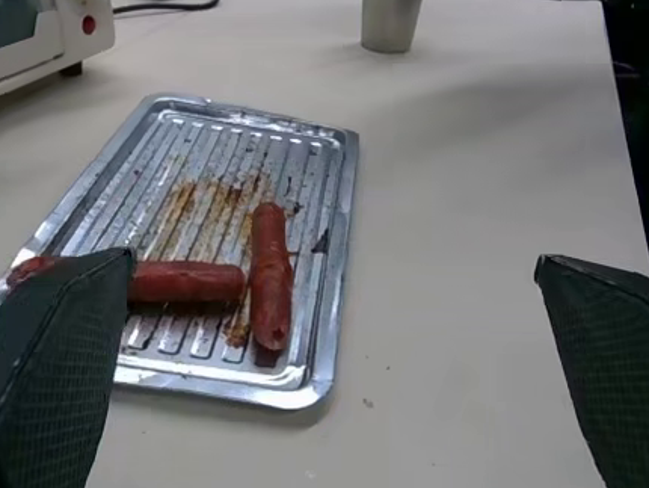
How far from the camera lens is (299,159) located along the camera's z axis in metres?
0.357

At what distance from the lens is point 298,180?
337 mm

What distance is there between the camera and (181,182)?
0.323 meters

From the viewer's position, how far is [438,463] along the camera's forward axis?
20.5 cm

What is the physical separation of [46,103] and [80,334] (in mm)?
380

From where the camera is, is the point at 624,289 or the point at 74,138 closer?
the point at 624,289

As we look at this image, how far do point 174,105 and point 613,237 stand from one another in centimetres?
27.9

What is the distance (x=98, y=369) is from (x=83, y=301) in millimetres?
12

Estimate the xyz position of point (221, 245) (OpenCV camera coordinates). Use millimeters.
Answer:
(-50, 1, 283)

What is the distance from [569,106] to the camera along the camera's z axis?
0.477 meters

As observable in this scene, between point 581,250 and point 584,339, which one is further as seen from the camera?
point 581,250

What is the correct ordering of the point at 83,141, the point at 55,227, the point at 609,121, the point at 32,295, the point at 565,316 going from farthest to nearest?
the point at 609,121, the point at 83,141, the point at 55,227, the point at 565,316, the point at 32,295

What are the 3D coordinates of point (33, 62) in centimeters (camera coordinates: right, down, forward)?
(-18.6, -11.6, 36.8)

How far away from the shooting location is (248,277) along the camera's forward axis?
10.30 inches

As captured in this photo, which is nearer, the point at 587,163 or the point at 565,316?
the point at 565,316

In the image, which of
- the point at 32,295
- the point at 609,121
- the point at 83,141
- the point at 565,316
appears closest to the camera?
the point at 32,295

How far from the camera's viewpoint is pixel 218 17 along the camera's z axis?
600 mm

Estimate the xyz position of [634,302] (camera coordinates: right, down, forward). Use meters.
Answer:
(0.039, 0.008, 0.077)

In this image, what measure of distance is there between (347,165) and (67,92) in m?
0.220

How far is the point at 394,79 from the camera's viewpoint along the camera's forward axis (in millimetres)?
494

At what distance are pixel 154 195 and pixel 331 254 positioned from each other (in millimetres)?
101

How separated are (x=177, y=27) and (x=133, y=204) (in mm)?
326

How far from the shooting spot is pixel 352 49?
548mm
